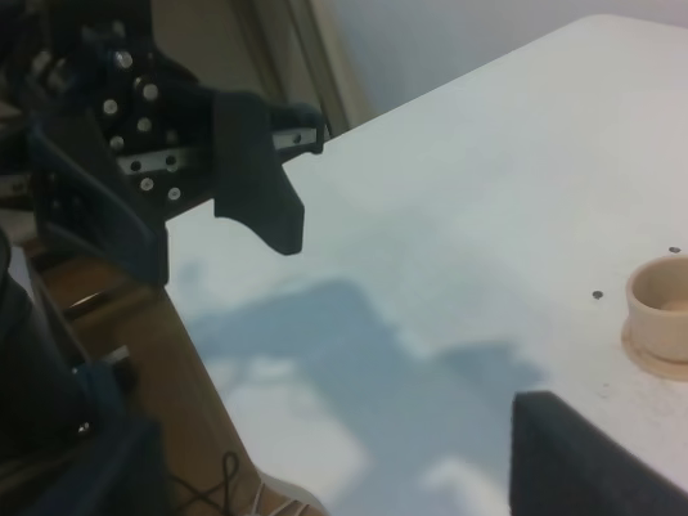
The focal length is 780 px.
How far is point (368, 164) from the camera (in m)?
0.776
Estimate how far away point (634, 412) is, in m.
0.440
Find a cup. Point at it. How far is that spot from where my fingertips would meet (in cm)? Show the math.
Where the fingertips would meet: pixel (319, 433), depth ≈ 12.0 cm
Cup: pixel (673, 301), depth ≈ 46.5 cm
Ahead = object depth - fingertip depth = 46.5 - 12.0 = 34.5 cm
Right of the fingertips ≈ 21.5 cm
Down from the fingertips ≈ 0.8 cm
Straight-line distance = √(ahead² + right² + down²) = √(34.5² + 21.5² + 0.8²) = 40.7 cm
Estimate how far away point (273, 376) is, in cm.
55.7
